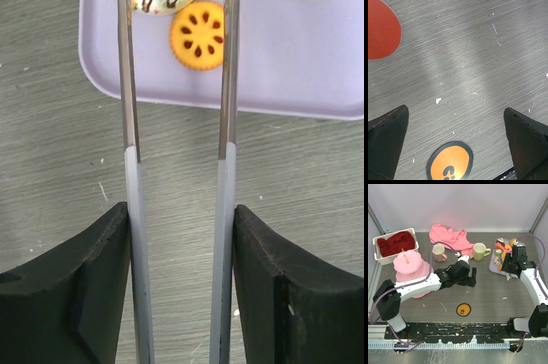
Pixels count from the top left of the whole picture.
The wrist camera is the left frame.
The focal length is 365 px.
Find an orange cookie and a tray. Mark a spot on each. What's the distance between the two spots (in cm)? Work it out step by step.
Orange cookie: pixel (198, 37), depth ≈ 24.6 cm
Tray: pixel (339, 71), depth ≈ 24.5 cm
Gap across the image ≈ 9.8 cm
Depth gap = 24.6 - 24.5 = 0.1 cm
Distance = √(gap across the image² + depth gap²) = √(9.8² + 0.1²) = 9.8 cm
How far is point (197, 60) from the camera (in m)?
0.249
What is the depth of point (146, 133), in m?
0.275
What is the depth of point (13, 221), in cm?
30.5
